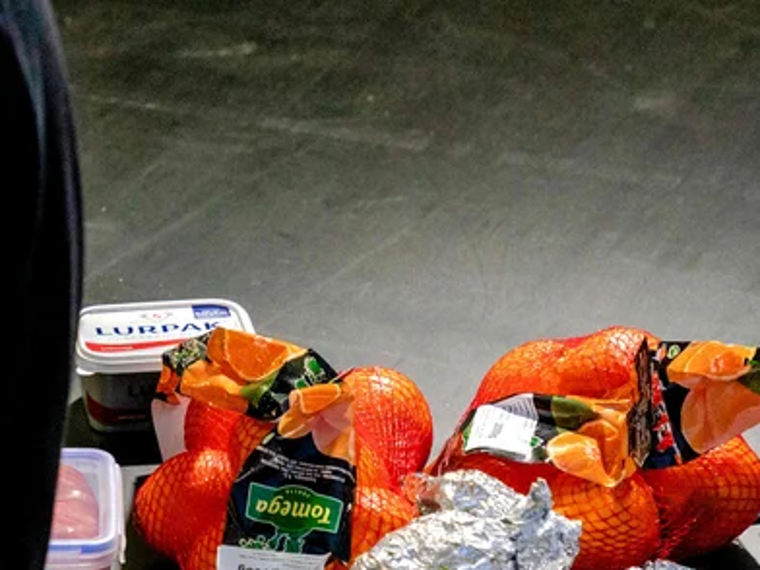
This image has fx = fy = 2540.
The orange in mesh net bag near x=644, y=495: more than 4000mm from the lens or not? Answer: No
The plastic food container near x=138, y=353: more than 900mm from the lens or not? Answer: Yes
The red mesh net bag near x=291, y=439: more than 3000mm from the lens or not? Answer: No
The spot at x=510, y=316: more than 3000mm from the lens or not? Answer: No
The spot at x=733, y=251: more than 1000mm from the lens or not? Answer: Yes
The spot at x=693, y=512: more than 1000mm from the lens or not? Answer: Yes
